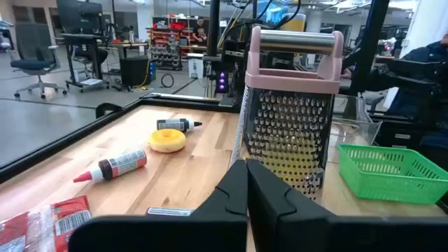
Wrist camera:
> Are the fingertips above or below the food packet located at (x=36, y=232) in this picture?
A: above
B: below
A
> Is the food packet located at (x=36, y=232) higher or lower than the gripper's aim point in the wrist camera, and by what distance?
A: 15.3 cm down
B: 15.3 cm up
A
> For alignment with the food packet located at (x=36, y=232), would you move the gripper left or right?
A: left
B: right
A
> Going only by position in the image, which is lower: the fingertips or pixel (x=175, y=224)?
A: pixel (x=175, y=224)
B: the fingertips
A
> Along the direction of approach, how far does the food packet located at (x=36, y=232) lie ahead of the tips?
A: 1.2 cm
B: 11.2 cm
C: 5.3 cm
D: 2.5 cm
B
